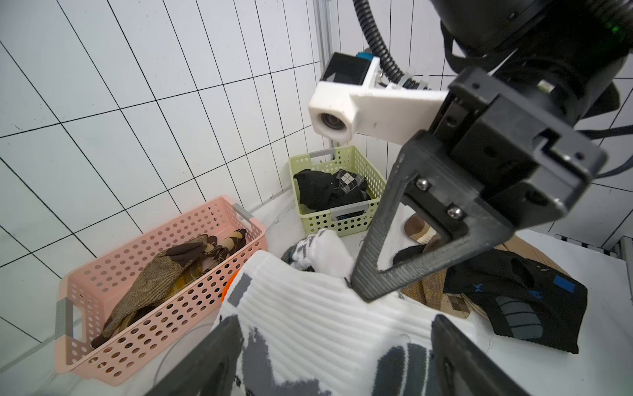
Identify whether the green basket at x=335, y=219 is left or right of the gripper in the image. Relative to my fingers, the green basket is on my right.
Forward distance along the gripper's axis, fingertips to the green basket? To be level with the green basket, the gripper must still advance 340 mm.
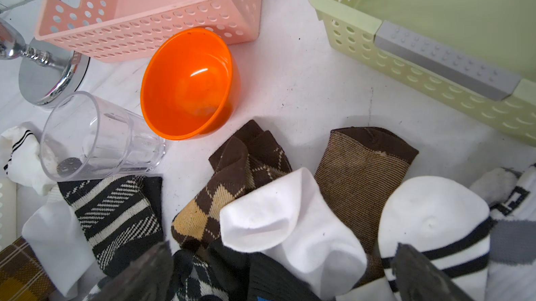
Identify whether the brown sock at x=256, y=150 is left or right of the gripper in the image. Relative to my fingers, the brown sock at x=256, y=150 is on my left.
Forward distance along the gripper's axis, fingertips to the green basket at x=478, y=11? To be level with the green basket, the gripper must still advance 168 mm.
